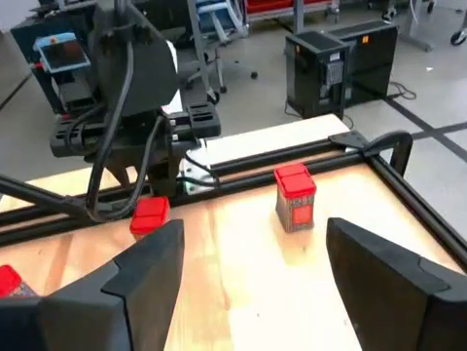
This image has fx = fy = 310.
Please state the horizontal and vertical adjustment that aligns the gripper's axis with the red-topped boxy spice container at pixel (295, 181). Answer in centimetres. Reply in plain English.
The in-plane displacement from the gripper axis to the red-topped boxy spice container at pixel (295, 181) amounts to 8.9 centimetres right and 10.8 centimetres down.
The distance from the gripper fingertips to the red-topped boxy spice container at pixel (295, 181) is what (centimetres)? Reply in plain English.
The straight-line distance between the gripper tips and the red-topped boxy spice container at pixel (295, 181) is 34.5 centimetres.
